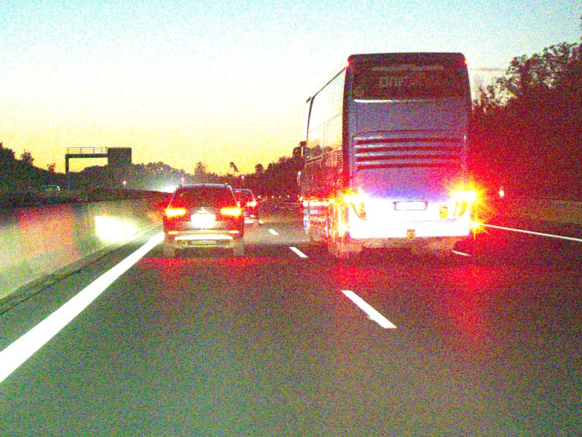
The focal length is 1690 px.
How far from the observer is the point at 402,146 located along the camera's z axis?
31.2 metres

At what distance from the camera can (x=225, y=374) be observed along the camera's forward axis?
13835 millimetres

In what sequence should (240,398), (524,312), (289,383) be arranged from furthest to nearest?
1. (524,312)
2. (289,383)
3. (240,398)

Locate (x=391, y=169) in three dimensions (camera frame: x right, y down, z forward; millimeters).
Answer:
(1848, -896, 31097)

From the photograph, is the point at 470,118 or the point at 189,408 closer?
the point at 189,408

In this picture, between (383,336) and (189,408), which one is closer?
(189,408)

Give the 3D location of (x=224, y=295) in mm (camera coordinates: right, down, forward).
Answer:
(-911, 1057, 23373)

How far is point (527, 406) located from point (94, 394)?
10.3ft

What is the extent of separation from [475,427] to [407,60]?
21.0 meters

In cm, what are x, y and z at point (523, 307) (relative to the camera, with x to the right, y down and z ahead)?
(288, 109, 2108)

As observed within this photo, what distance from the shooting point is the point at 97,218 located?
3982cm

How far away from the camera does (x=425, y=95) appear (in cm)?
3111

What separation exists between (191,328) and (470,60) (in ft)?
47.4

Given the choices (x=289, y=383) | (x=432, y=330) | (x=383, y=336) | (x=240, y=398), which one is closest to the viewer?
(x=240, y=398)

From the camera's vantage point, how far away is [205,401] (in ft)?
39.7

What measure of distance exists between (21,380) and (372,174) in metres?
18.4

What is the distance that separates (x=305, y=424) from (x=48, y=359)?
4.44 metres

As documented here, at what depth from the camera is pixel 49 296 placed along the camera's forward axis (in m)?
23.0

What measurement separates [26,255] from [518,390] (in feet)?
47.9

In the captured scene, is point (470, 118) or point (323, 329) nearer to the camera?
point (323, 329)

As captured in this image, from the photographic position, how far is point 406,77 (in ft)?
102

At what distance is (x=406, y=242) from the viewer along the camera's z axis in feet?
103

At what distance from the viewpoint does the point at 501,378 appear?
531 inches
